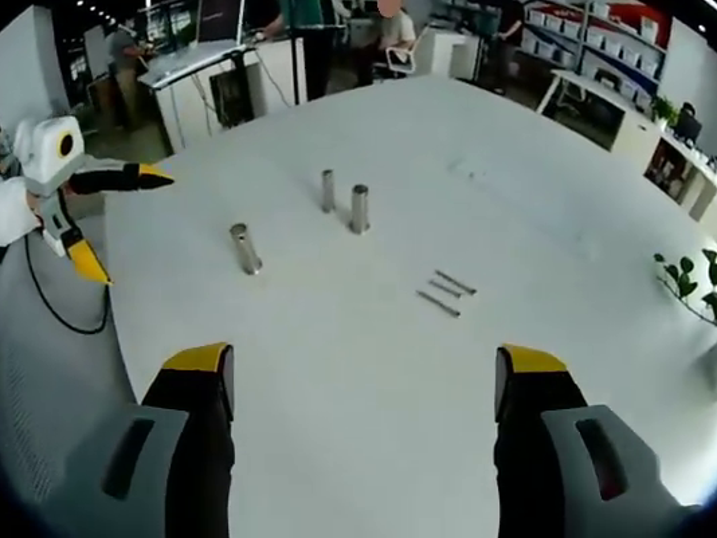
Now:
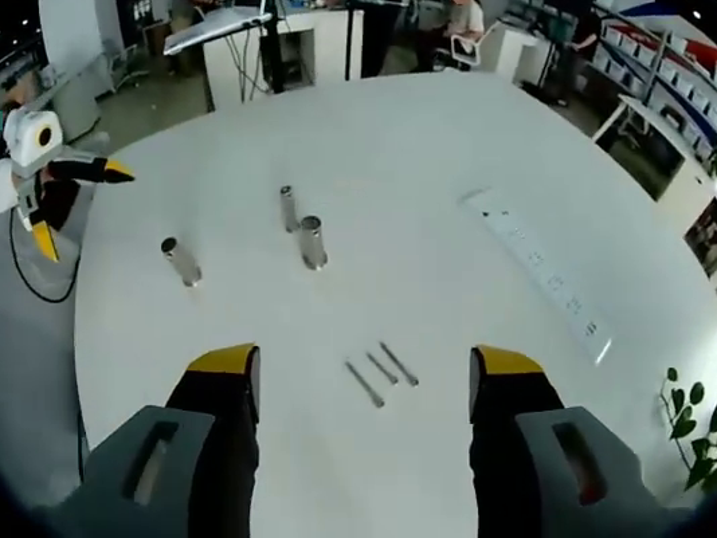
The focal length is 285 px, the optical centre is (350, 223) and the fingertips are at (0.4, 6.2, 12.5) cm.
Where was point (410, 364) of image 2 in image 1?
[464, 280]
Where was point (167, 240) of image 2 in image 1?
[235, 227]
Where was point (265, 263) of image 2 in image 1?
[317, 238]
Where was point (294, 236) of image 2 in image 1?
[333, 213]
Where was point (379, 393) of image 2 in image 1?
[451, 306]
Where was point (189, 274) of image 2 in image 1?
[252, 263]
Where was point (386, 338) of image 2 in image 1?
[439, 267]
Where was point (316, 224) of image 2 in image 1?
[364, 190]
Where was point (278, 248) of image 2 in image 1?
[323, 224]
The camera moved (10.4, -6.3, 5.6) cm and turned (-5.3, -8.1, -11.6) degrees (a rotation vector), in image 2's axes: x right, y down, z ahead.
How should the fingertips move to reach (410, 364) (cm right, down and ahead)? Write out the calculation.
Match in image 1: (464, 280)
Lens distortion: significant, but it mostly cancels in the depth
Without the rotation = (464, 280) rotated by (5.3, 8.1, 11.6) degrees = (499, 283)
Parallax in x = 499 - 410 = 89 px
Pixels from centre = 499 - 350 = 149 px
Depth = (focal length · move right - pixels from centre · move ahead) / parallax = (285 · 10.4 - 149 · 5.6) / 89 = (2964 - 834.4) / 89 = 2129.6 / 89 = 23.9 cm
Right of the camera ≈ 5.6 cm
Down from the camera ≈ 13.2 cm
From the fingertips = (right, down, depth) - fingertips = (5.6, 13.2, 23.9) - (0.4, 6.2, 12.5) = (5.2, 7.0, 11.4) cm
Between the fingers? no
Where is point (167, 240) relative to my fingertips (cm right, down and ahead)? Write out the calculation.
Match in image 1: (235, 227)
Lens distortion: too large to triangulate
Depth by eye ≈ 24.0 cm
Right of the camera ≈ -18.2 cm
Down from the camera ≈ 1.7 cm
From the fingertips = (right, down, depth) - fingertips = (-18.2, 1.7, 24.0) - (0.4, 6.2, 12.5) = (-18.6, -4.5, 11.5) cm
Between the fingers? no
